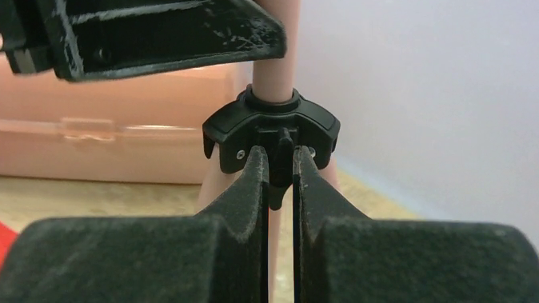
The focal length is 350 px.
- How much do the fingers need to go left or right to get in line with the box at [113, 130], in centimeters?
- left 24.1 centimeters
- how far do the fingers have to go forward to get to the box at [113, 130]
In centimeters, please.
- 20.7 centimeters
